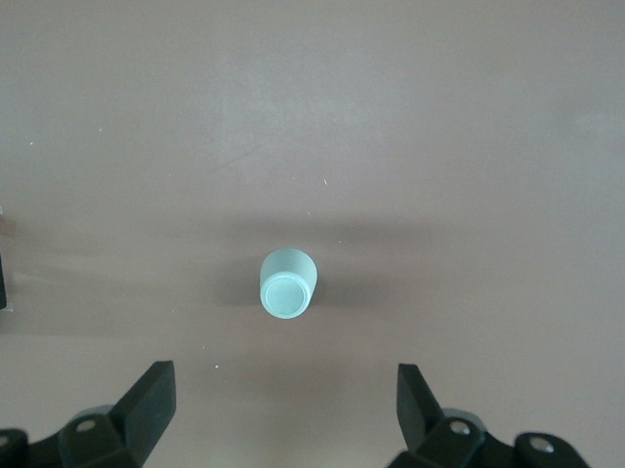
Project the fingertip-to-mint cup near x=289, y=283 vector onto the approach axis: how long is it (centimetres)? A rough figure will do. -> 26 cm
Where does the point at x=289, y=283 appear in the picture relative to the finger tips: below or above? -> above
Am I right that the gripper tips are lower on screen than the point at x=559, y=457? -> no
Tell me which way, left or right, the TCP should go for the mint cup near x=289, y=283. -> left
